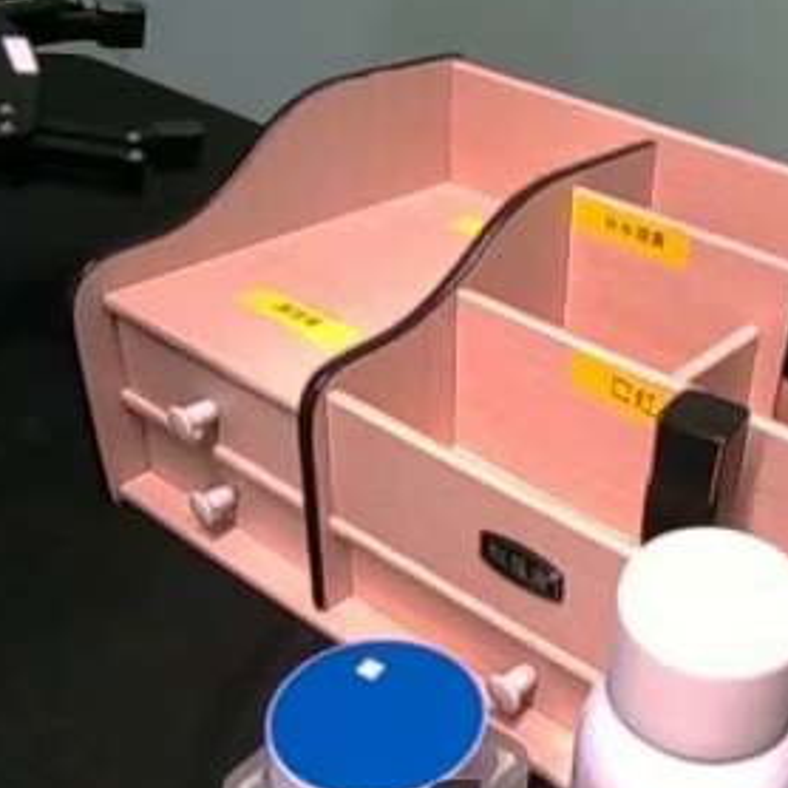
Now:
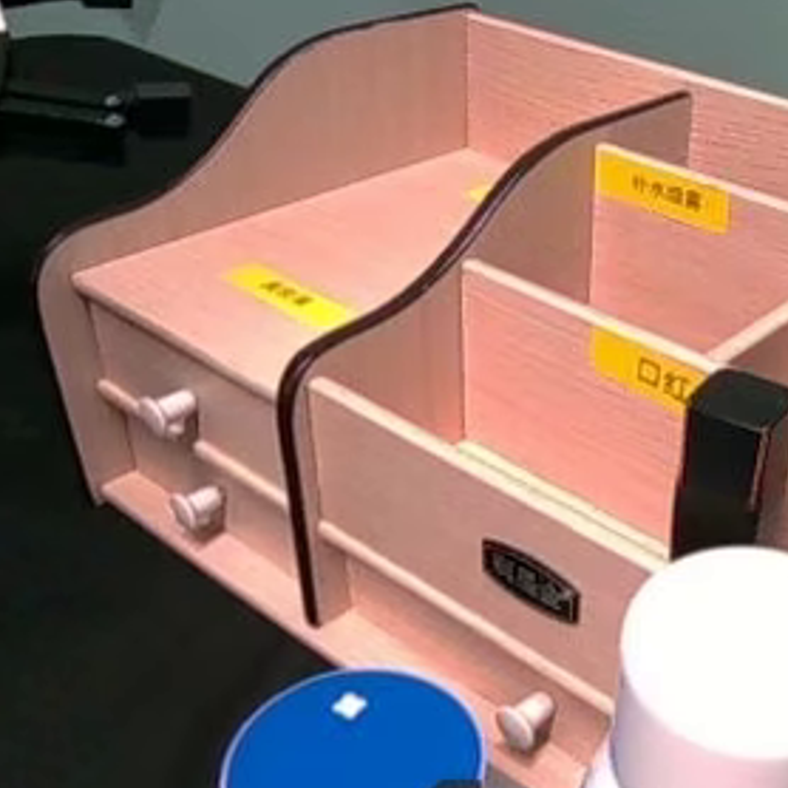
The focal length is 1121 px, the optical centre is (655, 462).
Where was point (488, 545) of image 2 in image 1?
[485, 535]
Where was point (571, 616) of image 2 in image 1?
[556, 596]
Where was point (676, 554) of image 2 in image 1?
[647, 539]
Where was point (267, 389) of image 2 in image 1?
[286, 400]
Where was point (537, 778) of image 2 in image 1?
[522, 737]
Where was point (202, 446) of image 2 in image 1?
[221, 450]
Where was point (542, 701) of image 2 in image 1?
[527, 671]
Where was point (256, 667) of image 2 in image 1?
[268, 646]
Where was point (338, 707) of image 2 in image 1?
[361, 669]
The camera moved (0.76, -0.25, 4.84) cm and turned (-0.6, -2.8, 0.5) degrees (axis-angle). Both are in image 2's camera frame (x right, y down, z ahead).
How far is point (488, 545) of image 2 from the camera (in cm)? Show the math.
Match in image 1: (485, 535)
Lens distortion: small
Corrected for the turn = (485, 535) rotated by (0.6, 2.8, -0.5) degrees = (541, 524)
Parallax in x = 541 - 488 = 53 px
Pixels from centre = 541 - 655 = -114 px
Depth = (focal length · move right - pixels from centre · move ahead) / parallax = (1121 · 0.76 - (-114) · 4.84) / 53 = (851.96 - (-551.76)) / 53 = 1403.72 / 53 = 26.5 cm
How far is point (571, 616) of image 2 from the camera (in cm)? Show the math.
Match in image 1: (556, 596)
Lens distortion: small
Corrected for the turn = (556, 596) rotated by (0.6, 2.8, -0.5) degrees = (612, 584)
Parallax in x = 612 - 571 = 41 px
Pixels from centre = 612 - 655 = -43 px
Depth = (focal length · move right - pixels from centre · move ahead) / parallax = (1121 · 0.76 - (-43) · 4.84) / 41 = (851.96 - (-208.12)) / 41 = 1060.08 / 41 = 25.9 cm
